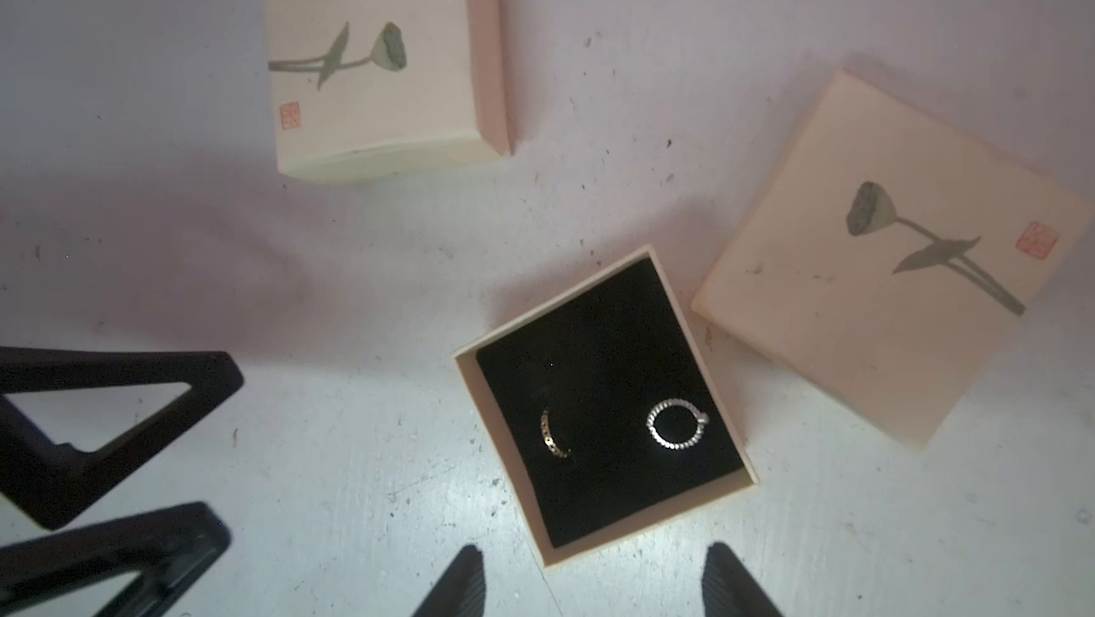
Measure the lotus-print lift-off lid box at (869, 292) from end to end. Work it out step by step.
Actual size ≈ 9.5 cm
Opposite edges: (814, 382), (968, 137)
Size in pixels = √((968 − 814)² + (382 − 137)²) = 289 px
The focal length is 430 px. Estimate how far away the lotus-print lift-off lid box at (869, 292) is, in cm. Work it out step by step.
Distance = focal length × actual size ÷ size in pixels = 430 × 9.5 ÷ 289 = 14.1 cm
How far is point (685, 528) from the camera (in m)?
0.184
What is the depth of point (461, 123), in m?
0.155
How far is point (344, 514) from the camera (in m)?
0.215
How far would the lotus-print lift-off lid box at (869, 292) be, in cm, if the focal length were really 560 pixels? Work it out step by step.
Distance = focal length × actual size ÷ size in pixels = 560 × 9.5 ÷ 289 = 18.4 cm
